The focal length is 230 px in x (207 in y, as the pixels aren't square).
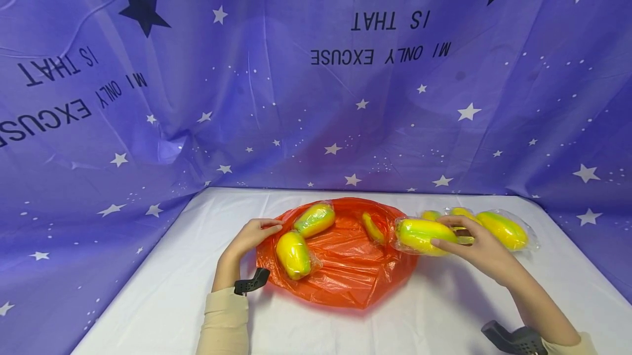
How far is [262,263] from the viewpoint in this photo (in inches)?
18.26

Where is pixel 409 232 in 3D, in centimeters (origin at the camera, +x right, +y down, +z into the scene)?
(16.4, 10.8, 41.3)

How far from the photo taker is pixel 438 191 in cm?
66.8

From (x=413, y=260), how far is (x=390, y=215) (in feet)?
0.354

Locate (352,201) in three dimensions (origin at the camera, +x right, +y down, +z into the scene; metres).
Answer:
(0.089, 0.067, 0.584)

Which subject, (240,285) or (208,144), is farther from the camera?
(208,144)

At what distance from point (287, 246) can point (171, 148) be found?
13.93 inches

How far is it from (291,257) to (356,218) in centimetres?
21.3

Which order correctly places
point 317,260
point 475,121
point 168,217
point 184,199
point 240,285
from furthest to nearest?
1. point 184,199
2. point 168,217
3. point 475,121
4. point 317,260
5. point 240,285

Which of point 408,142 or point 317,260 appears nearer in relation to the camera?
point 317,260

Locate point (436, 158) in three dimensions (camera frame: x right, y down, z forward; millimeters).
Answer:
(305, -56, 590)

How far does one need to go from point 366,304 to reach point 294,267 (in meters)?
0.150

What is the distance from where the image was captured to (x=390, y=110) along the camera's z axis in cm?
51.7

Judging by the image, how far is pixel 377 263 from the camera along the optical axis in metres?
0.506

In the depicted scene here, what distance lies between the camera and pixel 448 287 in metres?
0.473

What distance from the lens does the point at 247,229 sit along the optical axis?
18.97 inches

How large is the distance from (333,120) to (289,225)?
0.964ft

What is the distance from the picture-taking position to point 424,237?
0.404m

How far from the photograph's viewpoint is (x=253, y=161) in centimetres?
65.0

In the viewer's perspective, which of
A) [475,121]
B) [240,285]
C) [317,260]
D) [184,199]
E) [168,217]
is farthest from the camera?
[184,199]

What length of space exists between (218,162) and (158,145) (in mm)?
199

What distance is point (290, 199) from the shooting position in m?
0.703

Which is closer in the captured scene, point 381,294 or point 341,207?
point 381,294
